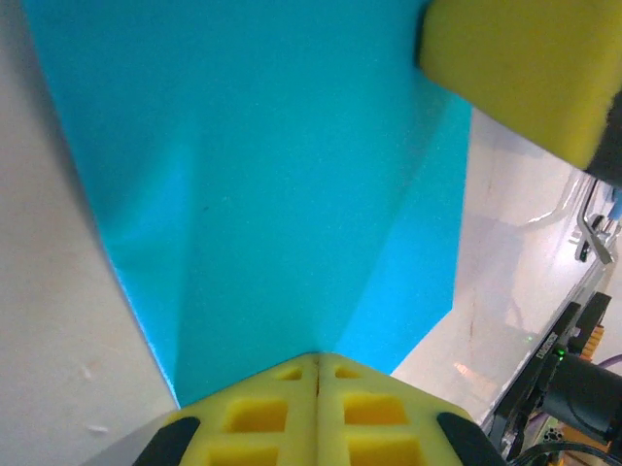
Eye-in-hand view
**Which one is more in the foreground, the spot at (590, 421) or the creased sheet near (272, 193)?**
creased sheet near (272, 193)

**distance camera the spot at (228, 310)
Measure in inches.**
2.7

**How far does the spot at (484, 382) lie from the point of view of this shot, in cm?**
24.1

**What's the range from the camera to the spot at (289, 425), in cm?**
6.1

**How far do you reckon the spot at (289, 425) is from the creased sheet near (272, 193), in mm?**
39

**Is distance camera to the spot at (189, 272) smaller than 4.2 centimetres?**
No

